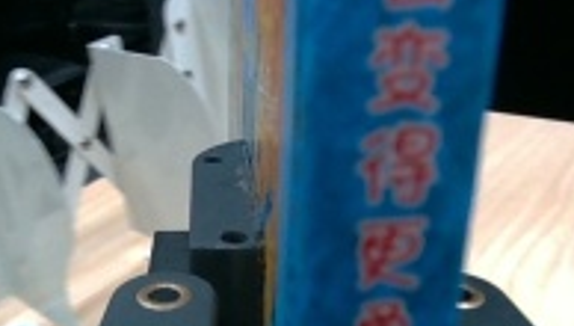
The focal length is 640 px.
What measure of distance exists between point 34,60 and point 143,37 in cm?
41.1

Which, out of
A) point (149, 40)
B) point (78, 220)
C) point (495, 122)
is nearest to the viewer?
point (78, 220)

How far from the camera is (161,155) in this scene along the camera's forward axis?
0.400m

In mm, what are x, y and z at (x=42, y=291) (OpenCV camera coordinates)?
(-140, 73, 352)

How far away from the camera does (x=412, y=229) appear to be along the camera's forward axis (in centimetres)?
4.9

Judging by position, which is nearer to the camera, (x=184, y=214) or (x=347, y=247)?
(x=347, y=247)

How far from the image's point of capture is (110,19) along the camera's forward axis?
6.460 feet

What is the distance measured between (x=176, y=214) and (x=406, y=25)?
0.385 meters

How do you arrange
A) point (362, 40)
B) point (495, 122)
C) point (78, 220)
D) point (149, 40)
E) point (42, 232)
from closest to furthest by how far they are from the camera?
1. point (362, 40)
2. point (42, 232)
3. point (78, 220)
4. point (495, 122)
5. point (149, 40)

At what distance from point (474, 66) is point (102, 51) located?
1.224 ft

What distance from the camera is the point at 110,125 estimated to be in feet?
1.370

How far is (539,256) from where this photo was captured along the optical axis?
425 millimetres

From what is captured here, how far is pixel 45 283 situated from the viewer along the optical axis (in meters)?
0.346

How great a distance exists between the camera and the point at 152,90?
1.242ft

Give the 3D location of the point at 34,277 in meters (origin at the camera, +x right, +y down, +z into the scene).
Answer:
(-0.145, 0.065, 0.354)

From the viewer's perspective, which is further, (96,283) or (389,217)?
(96,283)

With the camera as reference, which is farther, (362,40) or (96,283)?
(96,283)

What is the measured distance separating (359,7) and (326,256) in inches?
0.71

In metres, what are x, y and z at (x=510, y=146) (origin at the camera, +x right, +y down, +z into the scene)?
(0.189, -0.013, 0.570)

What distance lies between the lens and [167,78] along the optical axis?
36.7 cm

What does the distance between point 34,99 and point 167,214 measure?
11.2 cm

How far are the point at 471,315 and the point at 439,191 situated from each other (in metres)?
0.034

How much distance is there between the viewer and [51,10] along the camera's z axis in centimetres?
198.0
